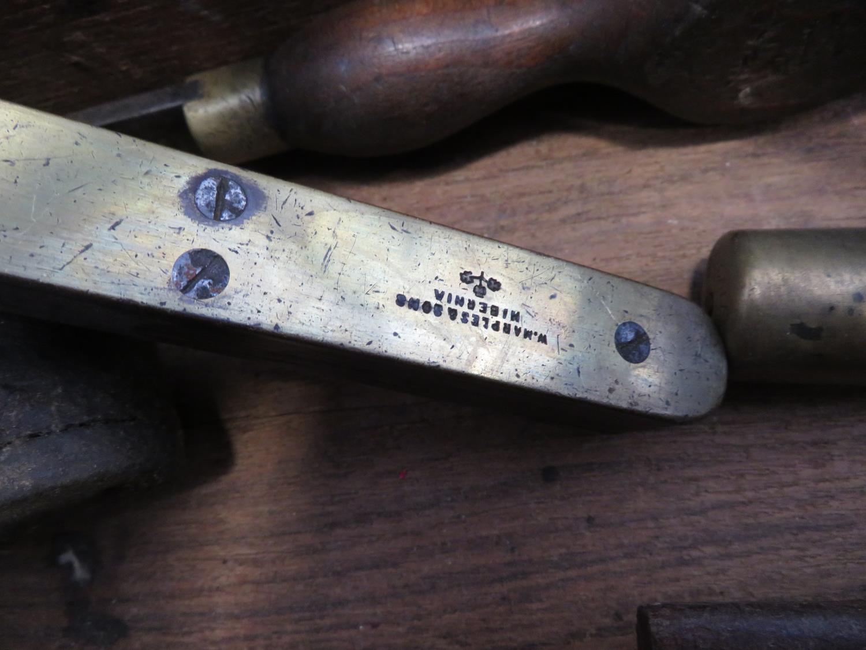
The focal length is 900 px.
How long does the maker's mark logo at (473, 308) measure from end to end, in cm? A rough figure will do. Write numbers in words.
Two centimetres.
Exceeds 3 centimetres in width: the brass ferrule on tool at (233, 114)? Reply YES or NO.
NO.
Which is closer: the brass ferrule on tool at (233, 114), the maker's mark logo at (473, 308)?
The maker's mark logo.
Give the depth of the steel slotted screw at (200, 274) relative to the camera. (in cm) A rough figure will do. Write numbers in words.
Eleven centimetres.
